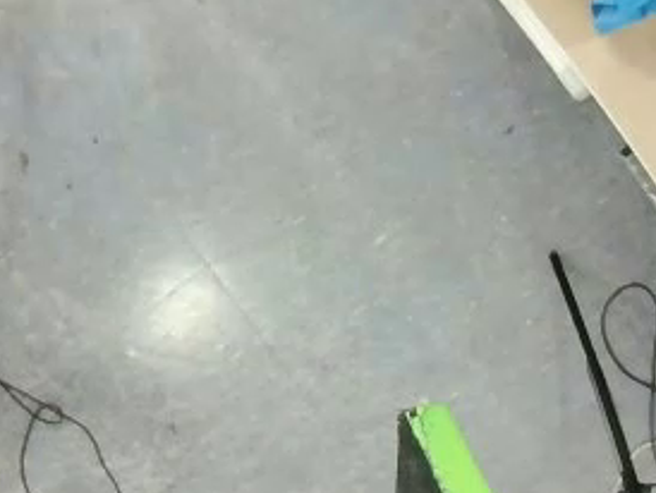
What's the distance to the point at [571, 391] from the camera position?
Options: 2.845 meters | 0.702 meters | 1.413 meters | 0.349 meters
1.413 meters
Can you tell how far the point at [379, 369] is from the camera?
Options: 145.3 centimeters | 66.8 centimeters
145.3 centimeters
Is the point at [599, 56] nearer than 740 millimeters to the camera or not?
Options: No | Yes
Yes
